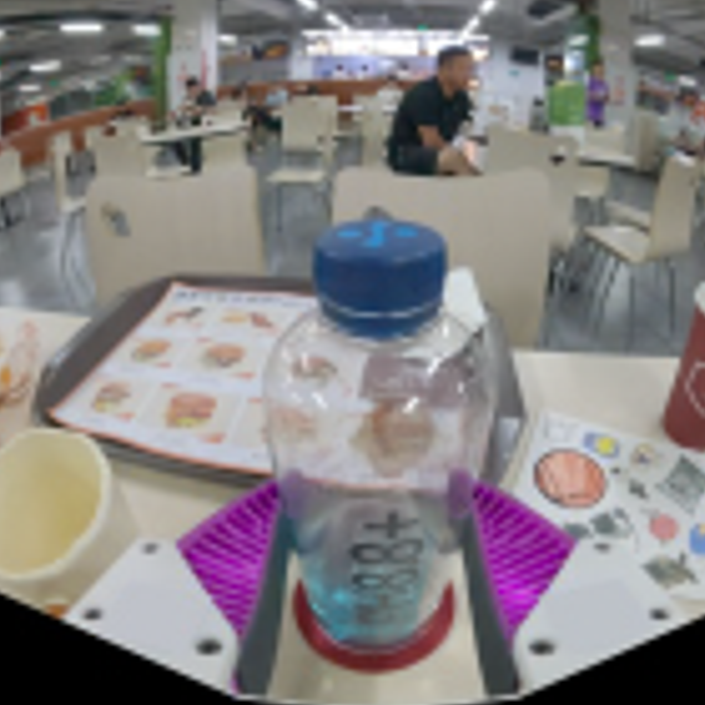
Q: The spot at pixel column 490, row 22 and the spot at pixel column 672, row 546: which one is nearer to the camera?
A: the spot at pixel column 672, row 546
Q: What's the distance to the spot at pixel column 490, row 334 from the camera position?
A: approximately 38.9 cm
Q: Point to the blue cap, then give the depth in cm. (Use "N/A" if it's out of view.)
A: column 380, row 269, 8.1 cm
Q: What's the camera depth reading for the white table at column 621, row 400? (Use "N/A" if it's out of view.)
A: approximately 35.2 cm
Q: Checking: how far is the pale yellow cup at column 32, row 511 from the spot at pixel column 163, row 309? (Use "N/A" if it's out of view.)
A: approximately 33.9 cm
